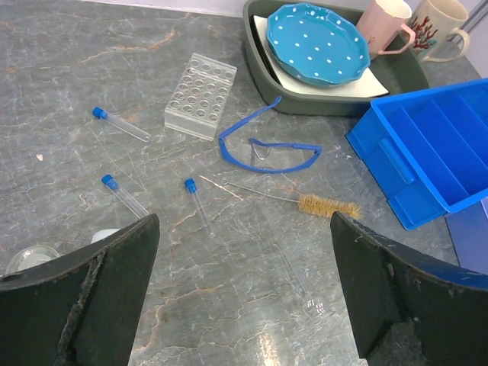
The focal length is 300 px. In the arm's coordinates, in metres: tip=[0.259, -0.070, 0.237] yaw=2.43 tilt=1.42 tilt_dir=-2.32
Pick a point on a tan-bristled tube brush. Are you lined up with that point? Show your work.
Tan-bristled tube brush: at (310, 203)
Spot straight below the gripper: (200, 300)
Gap right in the image ≈ 0.143 m
Gap up in the image ≈ 0.130 m
Image right, in the arm's axes = (cos(yaw), sin(yaw)) = (cos(2.43), sin(2.43)) = (-0.757, 0.653)
Image up, in the arm's axes = (-sin(yaw), cos(yaw)) = (-0.653, -0.757)
Move = gap right × image right + gap up × image up = 0.143 × (-0.757, 0.653) + 0.130 × (-0.653, -0.757) = (-0.193, -0.005) m
Target = tip + move = (0.259, -0.070) + (-0.193, -0.005) = (0.066, -0.075) m
Length of the move = √((-0.193)² + (-0.005)²) = 0.193 m
Lined up (within 0.02 m)? 0.193 ≥ 0.02, so no
